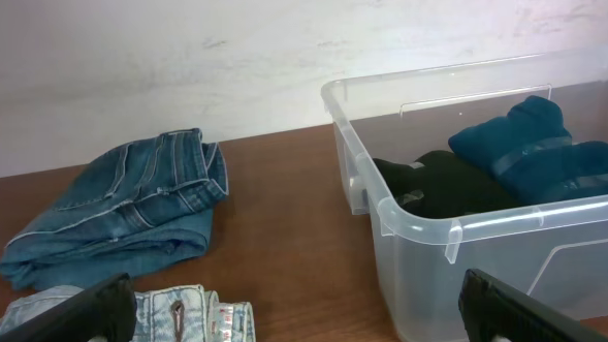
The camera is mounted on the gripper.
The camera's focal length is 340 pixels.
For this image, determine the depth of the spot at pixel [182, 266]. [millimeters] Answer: Approx. 348 millimeters.
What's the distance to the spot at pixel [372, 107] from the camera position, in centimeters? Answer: Approx. 40.5 centimeters.
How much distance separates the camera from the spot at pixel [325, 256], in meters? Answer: Approx. 0.341 meters.
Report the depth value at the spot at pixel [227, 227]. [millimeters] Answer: Approx. 397 millimeters.
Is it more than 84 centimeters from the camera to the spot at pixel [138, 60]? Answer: No.
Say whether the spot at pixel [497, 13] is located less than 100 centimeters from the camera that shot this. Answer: Yes.
